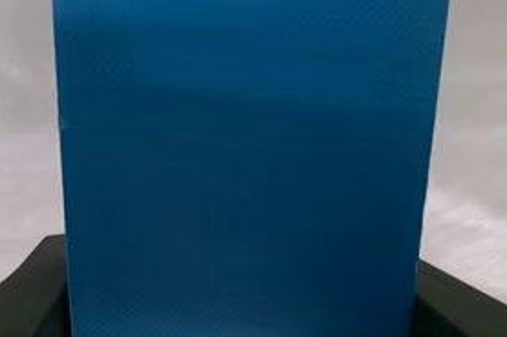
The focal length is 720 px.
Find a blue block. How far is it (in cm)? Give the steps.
Location: (249, 85)
Opposite edges: (68, 263), (415, 259)
Span in the image = sqrt((415 - 68)^2 + (263 - 259)^2) = 347 px
True span ≈ 3.9 cm
Depth = focal length * true span / span in the image = 720 * 3.9 / 347 = 8.1 cm
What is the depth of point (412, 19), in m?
0.07
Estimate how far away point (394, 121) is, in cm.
7.6
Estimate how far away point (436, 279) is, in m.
0.09
